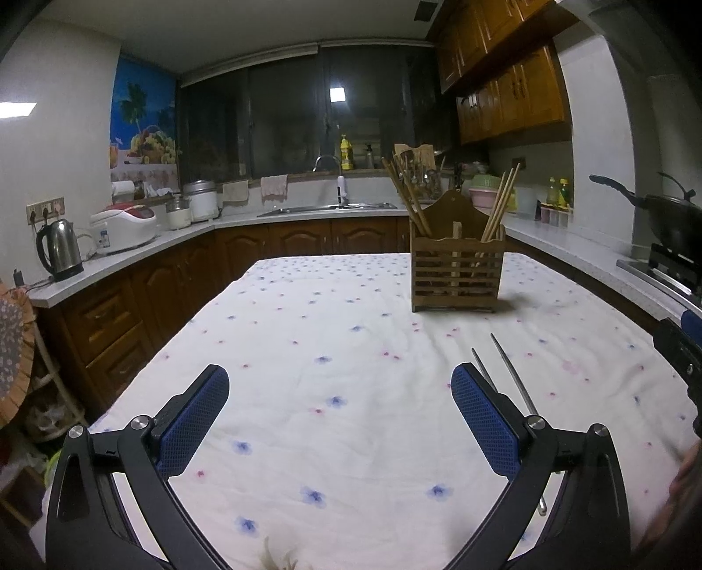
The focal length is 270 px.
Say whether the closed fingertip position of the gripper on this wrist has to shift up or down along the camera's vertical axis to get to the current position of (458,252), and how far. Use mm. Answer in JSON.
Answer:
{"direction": "up", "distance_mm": 87}

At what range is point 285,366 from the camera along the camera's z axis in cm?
29.5

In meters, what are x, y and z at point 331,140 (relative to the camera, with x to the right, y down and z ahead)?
(-0.051, -1.149, 1.889)

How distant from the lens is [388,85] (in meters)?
1.709

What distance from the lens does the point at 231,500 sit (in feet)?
0.454

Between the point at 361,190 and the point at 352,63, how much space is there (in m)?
1.159

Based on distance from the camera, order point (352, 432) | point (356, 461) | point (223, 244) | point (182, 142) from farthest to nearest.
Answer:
point (182, 142) > point (223, 244) > point (352, 432) > point (356, 461)

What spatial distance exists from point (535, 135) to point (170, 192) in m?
2.397

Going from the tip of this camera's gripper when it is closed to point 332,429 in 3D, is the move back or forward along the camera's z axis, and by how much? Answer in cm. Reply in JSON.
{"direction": "forward", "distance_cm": 7.9}

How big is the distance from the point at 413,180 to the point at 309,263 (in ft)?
4.143

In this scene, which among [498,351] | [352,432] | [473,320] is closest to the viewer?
[352,432]

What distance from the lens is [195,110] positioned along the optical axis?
1.821 m

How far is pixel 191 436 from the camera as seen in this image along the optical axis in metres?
0.071

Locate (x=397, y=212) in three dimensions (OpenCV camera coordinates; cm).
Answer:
(31.4, -39.8, 137.0)

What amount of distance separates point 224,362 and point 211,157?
2306 millimetres

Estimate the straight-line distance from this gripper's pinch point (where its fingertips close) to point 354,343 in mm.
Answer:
210

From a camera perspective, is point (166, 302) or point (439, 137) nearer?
point (166, 302)

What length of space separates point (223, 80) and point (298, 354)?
2.583m

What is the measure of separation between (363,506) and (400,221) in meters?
1.387

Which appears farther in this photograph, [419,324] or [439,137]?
[439,137]

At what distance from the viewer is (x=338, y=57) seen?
1638 millimetres

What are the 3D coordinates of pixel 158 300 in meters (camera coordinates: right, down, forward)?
(-0.791, 0.054, 1.003)

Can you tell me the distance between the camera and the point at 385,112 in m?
1.792

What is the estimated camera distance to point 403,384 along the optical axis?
25.7cm

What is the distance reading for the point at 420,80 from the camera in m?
1.657

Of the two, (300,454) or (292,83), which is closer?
(300,454)

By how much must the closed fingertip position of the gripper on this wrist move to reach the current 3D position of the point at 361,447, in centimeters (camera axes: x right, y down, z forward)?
(1.9, 9.2, 5.9)
